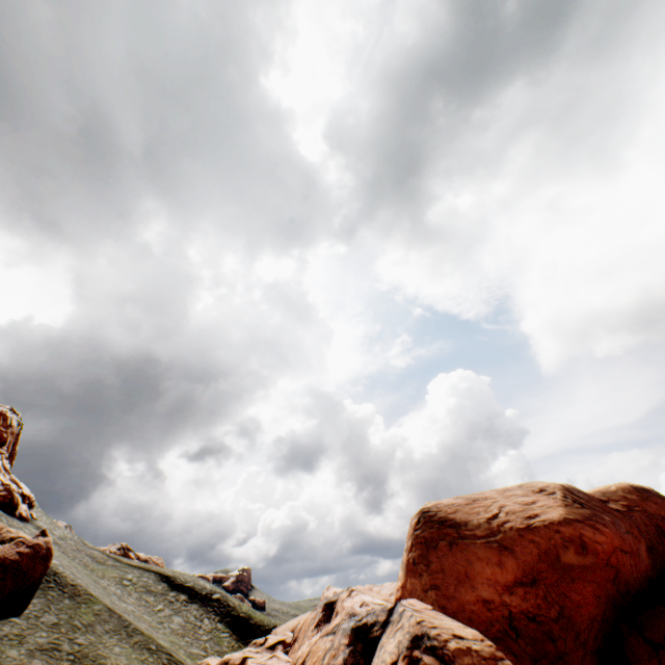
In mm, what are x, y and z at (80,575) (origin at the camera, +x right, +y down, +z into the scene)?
(-27305, 26292, 36031)

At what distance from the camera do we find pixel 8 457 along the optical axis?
51.2 m

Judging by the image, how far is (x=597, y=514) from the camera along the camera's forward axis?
17312mm

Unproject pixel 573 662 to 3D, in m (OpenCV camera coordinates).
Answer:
(9.95, 13.64, 13.75)

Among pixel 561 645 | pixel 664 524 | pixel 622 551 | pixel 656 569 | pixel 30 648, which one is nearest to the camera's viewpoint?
pixel 561 645

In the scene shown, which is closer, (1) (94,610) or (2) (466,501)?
(2) (466,501)

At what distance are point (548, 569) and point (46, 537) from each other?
40.5 metres

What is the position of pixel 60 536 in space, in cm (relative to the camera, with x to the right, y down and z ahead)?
(-3968, 2982, 4856)

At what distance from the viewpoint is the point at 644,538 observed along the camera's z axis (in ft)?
61.1

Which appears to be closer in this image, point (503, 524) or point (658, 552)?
point (503, 524)

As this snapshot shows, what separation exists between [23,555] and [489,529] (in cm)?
3552

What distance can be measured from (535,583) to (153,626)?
41.8m

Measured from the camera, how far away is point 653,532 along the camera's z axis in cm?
1920

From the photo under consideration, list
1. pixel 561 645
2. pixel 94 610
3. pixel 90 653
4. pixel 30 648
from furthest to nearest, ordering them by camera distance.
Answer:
1. pixel 94 610
2. pixel 90 653
3. pixel 30 648
4. pixel 561 645

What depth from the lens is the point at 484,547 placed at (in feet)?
52.6

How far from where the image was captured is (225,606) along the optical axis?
4791 centimetres

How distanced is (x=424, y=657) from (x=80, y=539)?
6260cm

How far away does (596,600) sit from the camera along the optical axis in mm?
14703

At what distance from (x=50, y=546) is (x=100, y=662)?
467 inches

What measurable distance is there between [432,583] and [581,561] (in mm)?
6799

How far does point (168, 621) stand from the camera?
134 feet

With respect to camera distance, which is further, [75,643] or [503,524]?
[75,643]

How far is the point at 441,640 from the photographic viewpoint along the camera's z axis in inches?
503
